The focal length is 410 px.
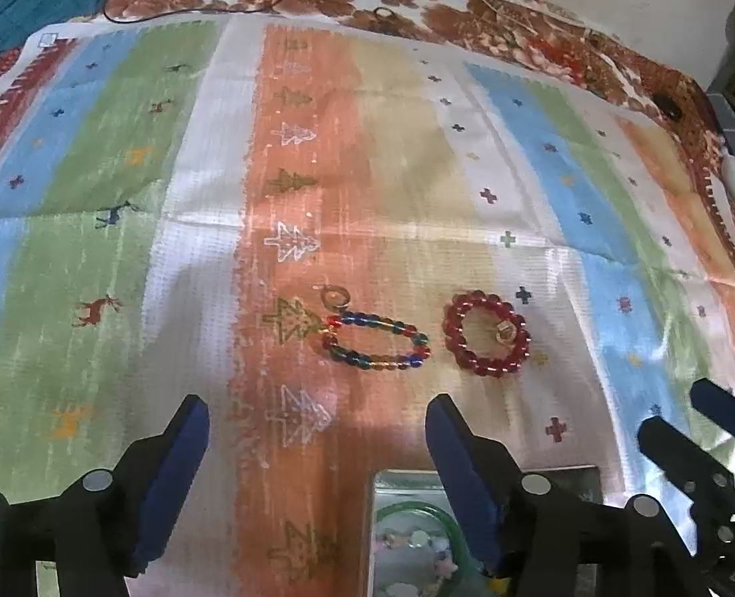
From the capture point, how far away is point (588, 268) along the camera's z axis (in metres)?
0.371

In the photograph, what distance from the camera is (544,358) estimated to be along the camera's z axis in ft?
0.999

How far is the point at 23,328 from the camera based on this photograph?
0.209m

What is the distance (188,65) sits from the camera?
39.9 centimetres

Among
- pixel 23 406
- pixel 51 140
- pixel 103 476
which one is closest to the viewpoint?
pixel 103 476

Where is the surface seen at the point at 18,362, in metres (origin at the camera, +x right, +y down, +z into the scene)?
(-0.230, 0.043, 0.197)

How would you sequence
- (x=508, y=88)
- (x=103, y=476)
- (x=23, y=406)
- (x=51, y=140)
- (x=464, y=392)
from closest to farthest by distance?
1. (x=103, y=476)
2. (x=23, y=406)
3. (x=464, y=392)
4. (x=51, y=140)
5. (x=508, y=88)

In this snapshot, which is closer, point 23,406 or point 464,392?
point 23,406

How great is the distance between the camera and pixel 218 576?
169 mm

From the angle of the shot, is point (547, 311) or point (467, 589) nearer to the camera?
point (467, 589)

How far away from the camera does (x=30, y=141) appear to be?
296mm

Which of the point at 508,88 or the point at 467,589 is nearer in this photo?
the point at 467,589

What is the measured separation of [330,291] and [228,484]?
0.151 meters

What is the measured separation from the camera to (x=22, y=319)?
0.212 metres

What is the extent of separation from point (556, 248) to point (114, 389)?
38.6cm

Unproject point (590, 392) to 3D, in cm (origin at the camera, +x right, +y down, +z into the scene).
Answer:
(18.4, 7.5, 29.2)

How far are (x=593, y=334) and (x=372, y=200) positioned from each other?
233 millimetres

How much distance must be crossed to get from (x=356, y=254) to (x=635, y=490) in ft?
0.998

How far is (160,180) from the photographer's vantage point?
30.0 centimetres

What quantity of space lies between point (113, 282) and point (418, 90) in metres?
0.420

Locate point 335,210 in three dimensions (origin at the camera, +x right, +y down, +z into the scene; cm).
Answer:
(-2.6, -7.3, 33.3)

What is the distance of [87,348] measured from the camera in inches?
8.59

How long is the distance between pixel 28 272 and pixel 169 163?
15.4 centimetres
